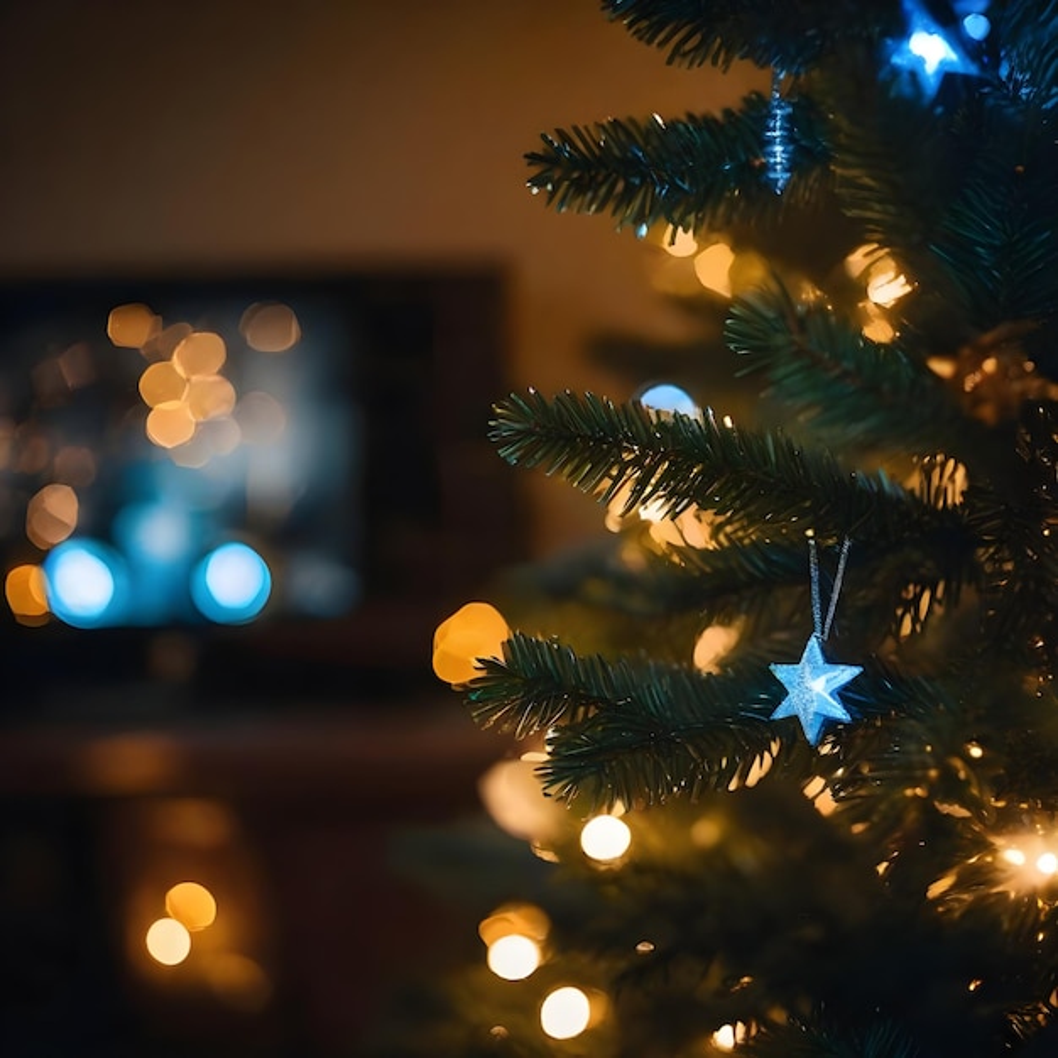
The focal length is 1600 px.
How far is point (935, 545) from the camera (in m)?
0.725
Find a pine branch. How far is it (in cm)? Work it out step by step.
Position in the image: (656, 719)
Opposite edges: (470, 712), (930, 708)
Span in pixels = √((930 - 470)² + (712 - 708)²) = 460 px
True span ≈ 20.0 cm
Distance = focal length × true span / span in pixels = 1600 × 20.0 / 460 = 69.6 cm
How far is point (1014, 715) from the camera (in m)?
0.690
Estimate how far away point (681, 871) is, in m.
0.908
